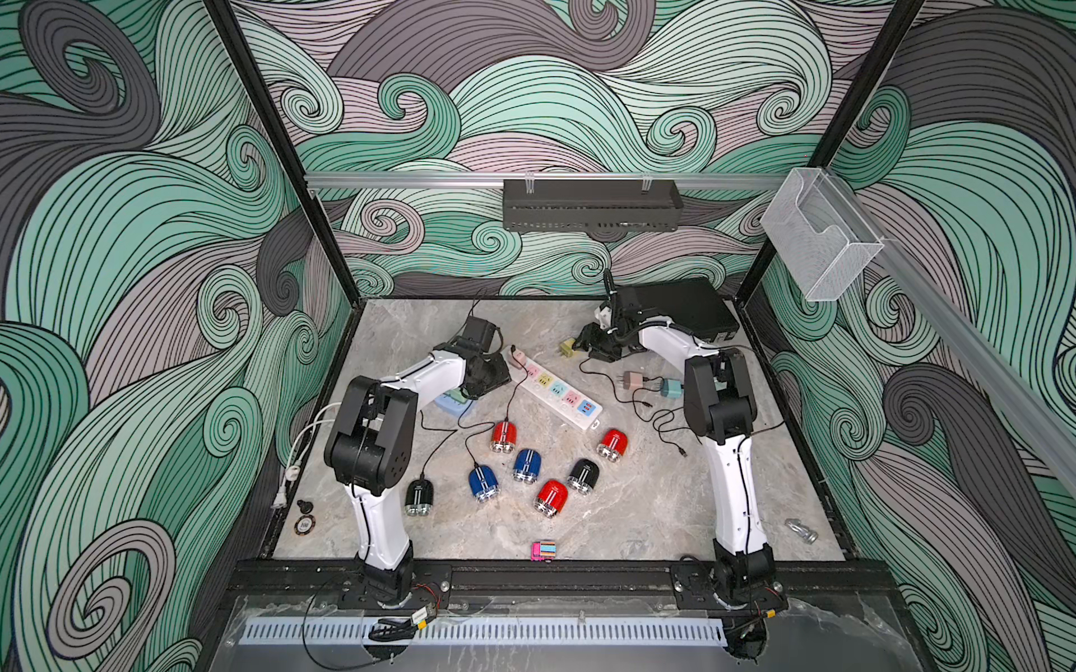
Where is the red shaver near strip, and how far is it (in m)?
(504, 434), 0.919 m
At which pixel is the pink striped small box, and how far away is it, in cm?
(540, 550), 76.5 cm
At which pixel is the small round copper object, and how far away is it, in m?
(305, 525), 0.821 m
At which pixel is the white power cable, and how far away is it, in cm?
(291, 473), 91.8 cm
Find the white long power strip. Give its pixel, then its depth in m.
(551, 393), 0.989 m
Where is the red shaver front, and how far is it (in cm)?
(553, 496), 82.9 cm
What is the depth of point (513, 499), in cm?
85.9
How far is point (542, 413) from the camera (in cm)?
99.2
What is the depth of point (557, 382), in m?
1.01
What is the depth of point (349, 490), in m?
0.54
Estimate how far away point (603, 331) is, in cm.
96.3
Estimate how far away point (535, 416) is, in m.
0.98
